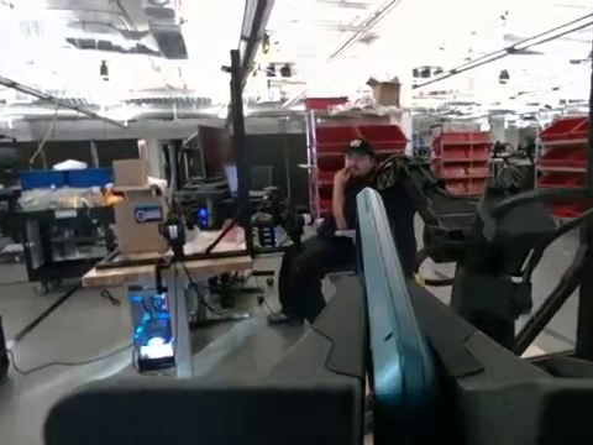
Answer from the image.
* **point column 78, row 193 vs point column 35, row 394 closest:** Point column 35, row 394.
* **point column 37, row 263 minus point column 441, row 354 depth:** 12.3 feet.
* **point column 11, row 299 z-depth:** 12.4 feet.
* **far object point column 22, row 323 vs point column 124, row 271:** Point column 22, row 323.
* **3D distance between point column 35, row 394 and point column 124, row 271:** 3.2 feet.
